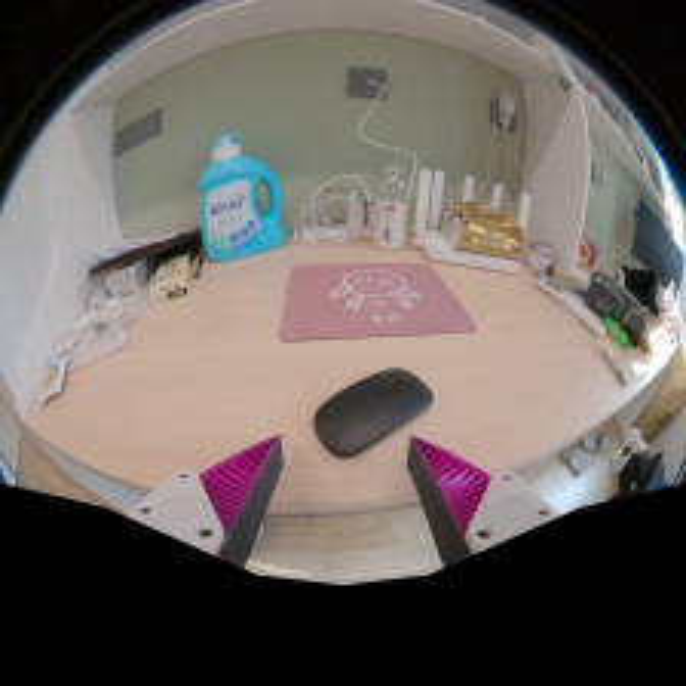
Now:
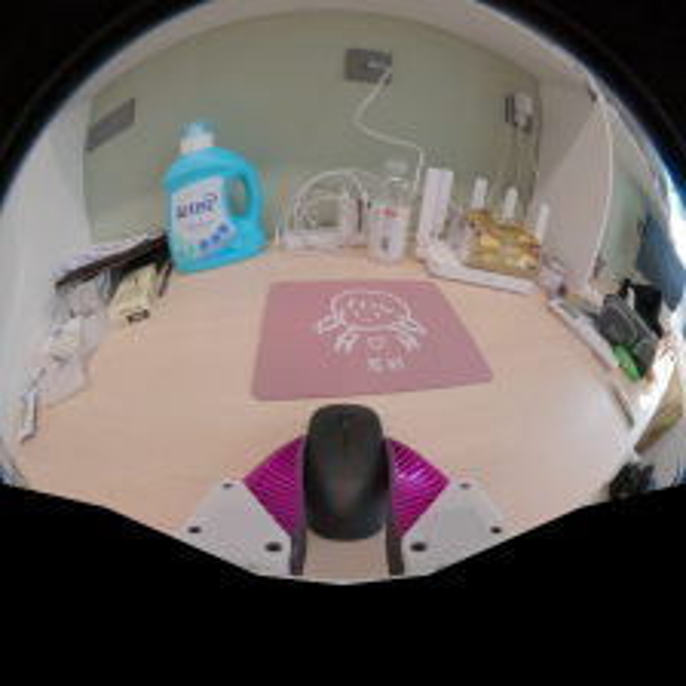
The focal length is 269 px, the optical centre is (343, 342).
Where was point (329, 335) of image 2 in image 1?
[340, 299]
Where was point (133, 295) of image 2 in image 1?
[172, 276]
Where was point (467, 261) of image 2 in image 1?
[456, 246]
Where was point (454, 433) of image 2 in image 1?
[442, 364]
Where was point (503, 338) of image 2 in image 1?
[488, 304]
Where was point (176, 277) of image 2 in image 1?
[208, 264]
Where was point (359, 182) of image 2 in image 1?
[364, 184]
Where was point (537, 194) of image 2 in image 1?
[523, 188]
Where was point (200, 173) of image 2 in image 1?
[231, 177]
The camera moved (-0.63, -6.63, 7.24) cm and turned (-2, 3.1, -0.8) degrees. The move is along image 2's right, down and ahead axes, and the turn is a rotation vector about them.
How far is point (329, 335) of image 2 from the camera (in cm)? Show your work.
Match in image 1: (340, 299)
Lens distortion: small
Without the rotation = (340, 299) rotated by (2, -3.1, 0.8) degrees = (326, 289)
Shift in y = 289 − 335 = -46 px
Pixels from centre = 289 − 342 = -53 px
Depth = (focal length × move down − pixels from centre × move ahead) ÷ shift = (269 × (-6.63) − (-53) × 7.24) ÷ (-46) = (-1783.47 − (-383.72)) ÷ (-46) = -1399.75 ÷ (-46) = 30.4 cm
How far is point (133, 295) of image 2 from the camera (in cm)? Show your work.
Match in image 1: (172, 276)
Lens distortion: too large to triangulate
Estimated depth ≈ 31.4 cm
